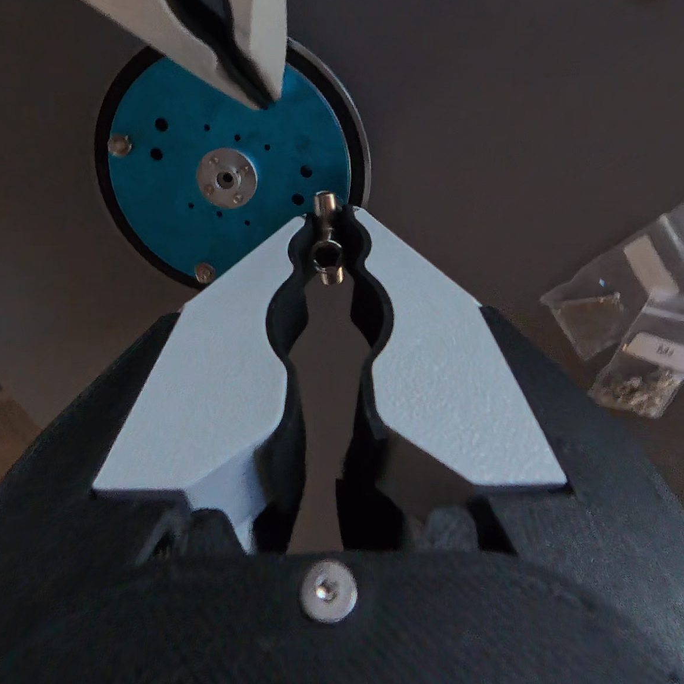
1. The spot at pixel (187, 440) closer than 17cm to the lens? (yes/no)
yes
